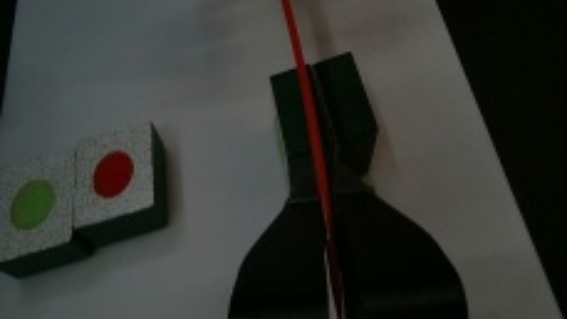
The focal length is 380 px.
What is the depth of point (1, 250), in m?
0.161
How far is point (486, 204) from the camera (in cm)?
17.9
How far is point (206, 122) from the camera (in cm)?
19.5
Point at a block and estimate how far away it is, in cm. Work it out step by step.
Pixel: (120, 176)
Edges: (75, 185), (164, 185)
Span in the image = 164 - 75 = 89 px
Physical span ≈ 3.9 cm
Depth = focal length · physical span / span in the image = 380 · 3.9 / 89 = 16.7 cm
